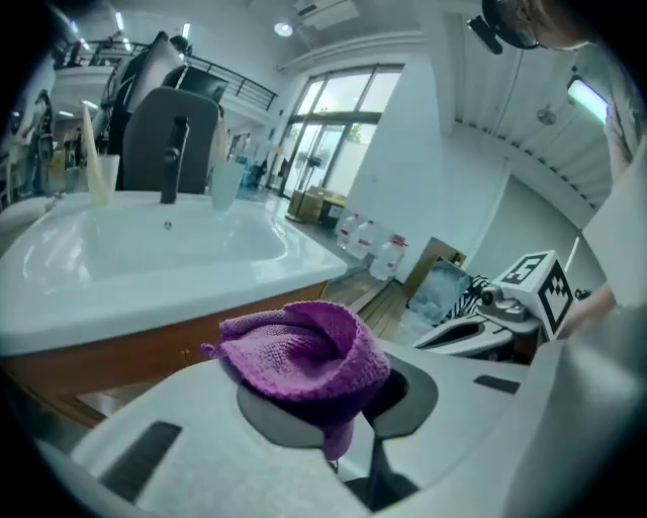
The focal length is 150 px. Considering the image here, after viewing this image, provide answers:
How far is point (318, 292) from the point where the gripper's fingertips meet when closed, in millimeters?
245

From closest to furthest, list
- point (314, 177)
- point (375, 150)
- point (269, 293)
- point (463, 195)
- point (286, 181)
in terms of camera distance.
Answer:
1. point (269, 293)
2. point (463, 195)
3. point (375, 150)
4. point (314, 177)
5. point (286, 181)

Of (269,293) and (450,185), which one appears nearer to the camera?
(269,293)

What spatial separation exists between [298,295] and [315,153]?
445.0 centimetres

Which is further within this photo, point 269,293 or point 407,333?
point 407,333

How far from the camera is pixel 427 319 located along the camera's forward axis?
5.982 feet

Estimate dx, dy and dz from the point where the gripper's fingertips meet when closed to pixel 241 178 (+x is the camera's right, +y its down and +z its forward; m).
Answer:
(-0.238, -0.268, 0.235)

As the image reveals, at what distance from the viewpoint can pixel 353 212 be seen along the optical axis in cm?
288.7

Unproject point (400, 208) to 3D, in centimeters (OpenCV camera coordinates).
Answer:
(121.7, -86.4, 239.0)

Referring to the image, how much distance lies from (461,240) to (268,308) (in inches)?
107.75

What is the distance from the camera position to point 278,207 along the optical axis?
10.066ft

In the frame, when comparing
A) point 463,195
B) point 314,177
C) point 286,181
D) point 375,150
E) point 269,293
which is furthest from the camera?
point 286,181

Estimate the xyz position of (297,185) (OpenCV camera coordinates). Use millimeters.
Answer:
(-860, -2074, 3995)

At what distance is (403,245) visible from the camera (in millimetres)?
1962

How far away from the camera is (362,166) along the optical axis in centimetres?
264.8

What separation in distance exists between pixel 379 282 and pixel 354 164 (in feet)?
9.018

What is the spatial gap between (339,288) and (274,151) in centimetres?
494.5

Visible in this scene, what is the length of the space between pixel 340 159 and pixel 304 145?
1379 millimetres

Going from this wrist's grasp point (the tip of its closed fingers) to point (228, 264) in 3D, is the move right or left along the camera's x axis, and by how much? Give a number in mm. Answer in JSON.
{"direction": "left", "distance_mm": 143}

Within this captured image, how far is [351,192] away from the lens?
285.7 cm

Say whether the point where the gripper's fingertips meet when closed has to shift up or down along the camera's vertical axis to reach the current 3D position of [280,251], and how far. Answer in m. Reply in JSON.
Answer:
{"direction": "up", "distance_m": 0.070}

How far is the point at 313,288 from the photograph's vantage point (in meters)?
0.321

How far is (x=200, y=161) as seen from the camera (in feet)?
1.598

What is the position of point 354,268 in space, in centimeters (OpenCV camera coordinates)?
(29.7, 10.0, 175.9)

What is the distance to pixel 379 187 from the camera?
2.533m

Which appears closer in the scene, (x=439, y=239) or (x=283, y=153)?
(x=439, y=239)

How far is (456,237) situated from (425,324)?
1.401 meters
